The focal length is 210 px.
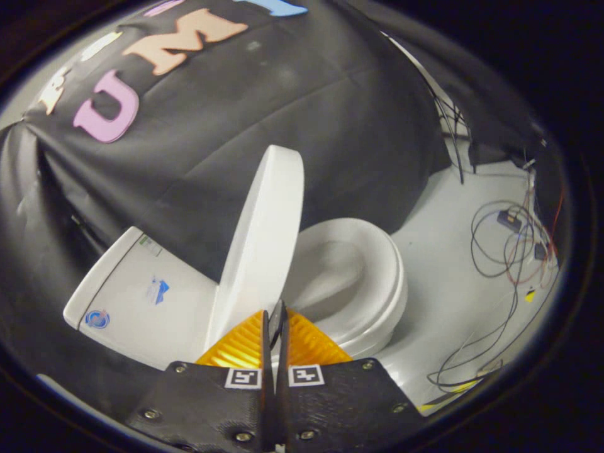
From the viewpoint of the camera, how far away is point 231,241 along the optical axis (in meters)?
0.824

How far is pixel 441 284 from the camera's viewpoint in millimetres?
551

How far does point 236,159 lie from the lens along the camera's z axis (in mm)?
632

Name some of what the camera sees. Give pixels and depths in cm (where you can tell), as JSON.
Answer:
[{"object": "open seat", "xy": [362, 283], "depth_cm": 34.2}, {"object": "toilet lid", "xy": [261, 242]}, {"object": "tank", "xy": [141, 295], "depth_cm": 32.0}, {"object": "white floor", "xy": [443, 277], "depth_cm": 56.4}]

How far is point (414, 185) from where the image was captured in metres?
0.796

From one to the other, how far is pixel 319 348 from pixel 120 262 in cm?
46.8

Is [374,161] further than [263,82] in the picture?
Yes

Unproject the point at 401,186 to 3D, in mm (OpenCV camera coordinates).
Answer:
(418, -190, 774)

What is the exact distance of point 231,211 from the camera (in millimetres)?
741

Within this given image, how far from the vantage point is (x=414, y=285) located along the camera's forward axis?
2.056ft

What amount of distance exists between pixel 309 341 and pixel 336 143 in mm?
680

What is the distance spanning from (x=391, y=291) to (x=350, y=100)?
0.643m

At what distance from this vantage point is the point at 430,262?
2.135 ft

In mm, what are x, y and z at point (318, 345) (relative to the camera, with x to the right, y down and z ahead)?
(11, 70, 90)

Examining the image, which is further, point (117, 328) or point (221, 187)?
point (221, 187)

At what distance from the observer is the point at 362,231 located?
1.343 ft

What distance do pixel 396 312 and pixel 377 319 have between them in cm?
4.2

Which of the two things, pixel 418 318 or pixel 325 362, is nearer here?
pixel 325 362
